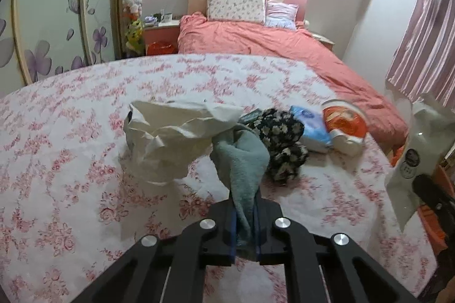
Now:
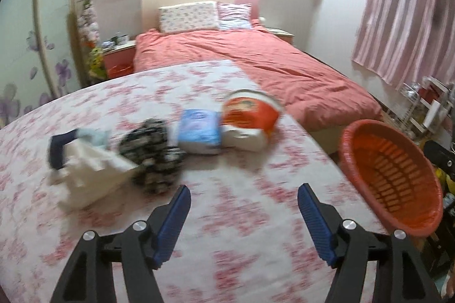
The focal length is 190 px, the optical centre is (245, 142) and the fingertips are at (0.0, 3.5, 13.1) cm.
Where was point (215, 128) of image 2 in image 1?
[325, 130]
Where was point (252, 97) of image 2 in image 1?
[351, 109]
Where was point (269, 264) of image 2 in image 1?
[368, 248]
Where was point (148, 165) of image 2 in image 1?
[286, 155]
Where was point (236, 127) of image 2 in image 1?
[343, 133]
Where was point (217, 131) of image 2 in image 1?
[327, 132]
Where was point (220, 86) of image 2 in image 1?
[306, 88]
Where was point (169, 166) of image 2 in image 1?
[301, 158]
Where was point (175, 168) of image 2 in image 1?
[303, 161]
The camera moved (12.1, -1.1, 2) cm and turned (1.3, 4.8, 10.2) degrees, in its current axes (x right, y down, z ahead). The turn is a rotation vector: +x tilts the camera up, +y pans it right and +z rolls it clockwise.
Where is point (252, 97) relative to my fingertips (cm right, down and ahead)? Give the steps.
In image 1: (351, 109)
Lens distortion: too large to triangulate
Estimated depth ~ 25.3 cm
Right of the camera = (x - centre x) * depth / focal length = (252 - 245) * 25.3 / 190 = 0.9 cm
Down from the camera = (y - centre y) * depth / focal length = (97 - 142) * 25.3 / 190 = -6.0 cm
From the fingertips = (right, down, depth) - fingertips = (0.9, -6.0, 25.3) - (0.0, 3.5, 13.1) = (0.9, -9.5, 12.2) cm
Is that point where the fingertips would close? no
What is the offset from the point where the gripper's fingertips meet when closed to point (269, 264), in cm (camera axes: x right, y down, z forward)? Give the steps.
In image 1: (368, 248)
Lens distortion: too large to triangulate
Estimated depth ~ 14.2 cm
Right of the camera ~ 2.1 cm
Down from the camera ~ 10.8 cm
From the fingertips = (right, down, depth) - fingertips = (2.1, 10.8, 14.2) - (0.0, 3.5, 13.1) = (2.1, 7.3, 1.1) cm
Is that point where the fingertips would close? no
